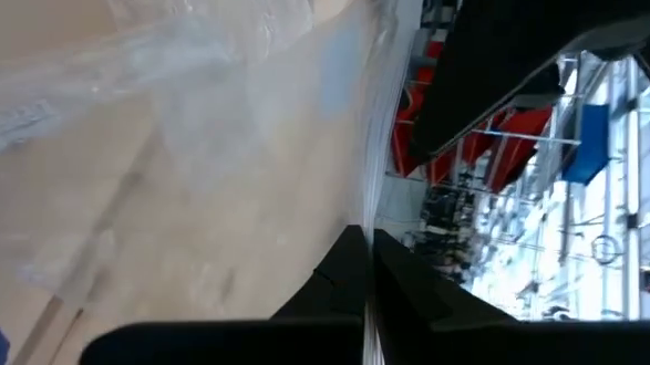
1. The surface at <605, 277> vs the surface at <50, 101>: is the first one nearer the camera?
No.
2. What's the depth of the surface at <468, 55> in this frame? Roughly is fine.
12 cm.
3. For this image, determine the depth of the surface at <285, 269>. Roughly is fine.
39 cm.
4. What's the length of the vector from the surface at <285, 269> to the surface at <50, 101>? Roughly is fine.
29 cm.
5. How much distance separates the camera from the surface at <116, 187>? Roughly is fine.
18 cm.
